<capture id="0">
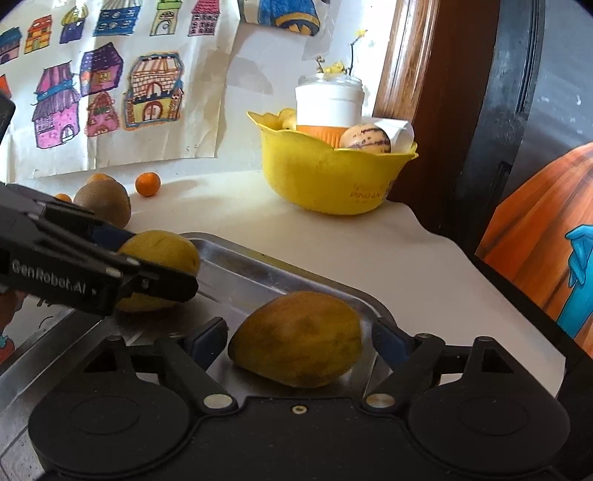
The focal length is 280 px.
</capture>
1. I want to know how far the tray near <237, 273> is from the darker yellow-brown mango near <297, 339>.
115 millimeters.
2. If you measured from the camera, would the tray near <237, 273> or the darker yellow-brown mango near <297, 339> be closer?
The darker yellow-brown mango.
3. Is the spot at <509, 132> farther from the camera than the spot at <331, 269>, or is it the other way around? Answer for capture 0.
The spot at <509, 132>.
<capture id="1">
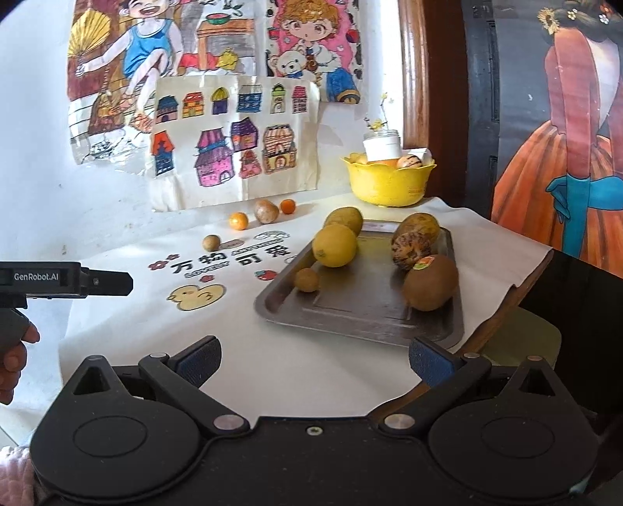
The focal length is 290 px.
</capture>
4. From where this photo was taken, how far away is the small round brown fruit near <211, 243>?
432 millimeters.
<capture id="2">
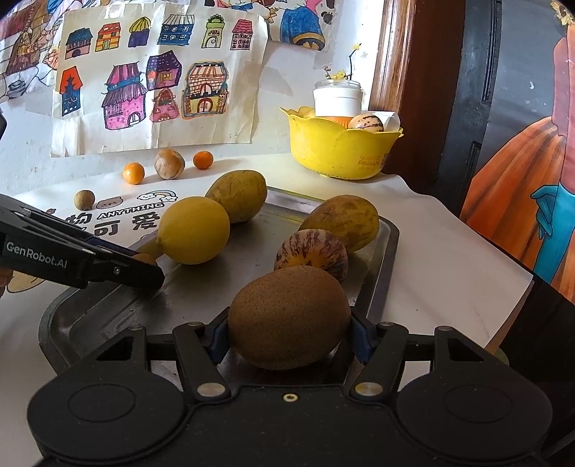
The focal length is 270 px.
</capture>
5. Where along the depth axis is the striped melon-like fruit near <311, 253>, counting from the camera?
179 millimeters.
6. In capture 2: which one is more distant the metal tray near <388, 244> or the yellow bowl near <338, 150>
The yellow bowl.
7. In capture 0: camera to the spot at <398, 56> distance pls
315 millimeters.
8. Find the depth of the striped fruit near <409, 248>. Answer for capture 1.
346 millimeters.
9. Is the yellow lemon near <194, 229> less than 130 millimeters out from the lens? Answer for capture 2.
No.
